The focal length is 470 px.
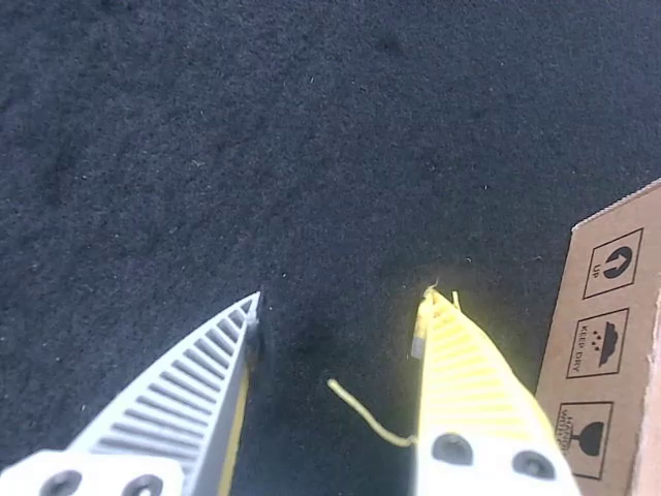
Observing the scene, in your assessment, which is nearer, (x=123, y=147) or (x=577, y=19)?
(x=123, y=147)

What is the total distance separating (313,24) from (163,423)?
18.5cm

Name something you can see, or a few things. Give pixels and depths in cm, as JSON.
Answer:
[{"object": "matte black cloth", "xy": [208, 123], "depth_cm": 18.6}]

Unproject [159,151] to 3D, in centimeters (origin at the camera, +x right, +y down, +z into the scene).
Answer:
(-6.0, -3.4, 17.8)

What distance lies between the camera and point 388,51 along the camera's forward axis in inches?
8.56

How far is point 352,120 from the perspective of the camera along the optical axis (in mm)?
199

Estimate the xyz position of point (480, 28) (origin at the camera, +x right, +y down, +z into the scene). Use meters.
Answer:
(0.081, -0.106, 0.235)

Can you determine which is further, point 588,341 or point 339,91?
point 339,91

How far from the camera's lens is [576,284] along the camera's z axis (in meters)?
0.176

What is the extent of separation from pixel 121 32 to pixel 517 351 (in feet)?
0.659

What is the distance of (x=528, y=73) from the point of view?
229mm

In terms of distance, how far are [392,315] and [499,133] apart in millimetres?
101

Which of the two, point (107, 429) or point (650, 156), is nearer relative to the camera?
point (107, 429)

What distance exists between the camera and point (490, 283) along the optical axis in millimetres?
183

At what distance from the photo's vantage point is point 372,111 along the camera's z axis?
0.666ft

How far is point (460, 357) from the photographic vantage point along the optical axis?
106 mm

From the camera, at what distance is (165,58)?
0.634 feet

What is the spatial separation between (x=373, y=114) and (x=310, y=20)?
0.055 meters
